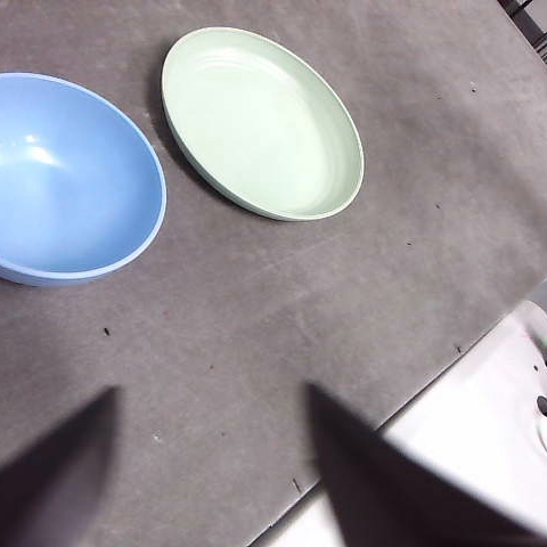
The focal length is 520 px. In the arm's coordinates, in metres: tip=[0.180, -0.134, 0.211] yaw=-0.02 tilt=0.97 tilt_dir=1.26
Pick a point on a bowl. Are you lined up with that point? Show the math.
Bowl: pixel (40, 177)
Going straight down, the gripper lands at: (72, 509)
Gap right in the image ≈ -0.053 m
Gap up in the image ≈ 0.194 m
Image right, in the arm's axes = (cos(yaw), sin(yaw)) = (cos(-0.02), sin(-0.02)) = (1.000, -0.020)
Image up, in the arm's axes = (-sin(yaw), cos(yaw)) = (0.020, 1.000)
Move = gap right · image right + gap up · image up = -0.053 · (1.000, -0.020) + 0.194 · (0.020, 1.000) = (-0.049, 0.195) m
New position = tip + move = (0.180, -0.134) + (-0.049, 0.195) = (0.131, 0.061) m
Distance to move = √((-0.049)² + 0.195²) = 0.201 m
Lined up (within 0.02 m)? 0.201 ≥ 0.02, so no
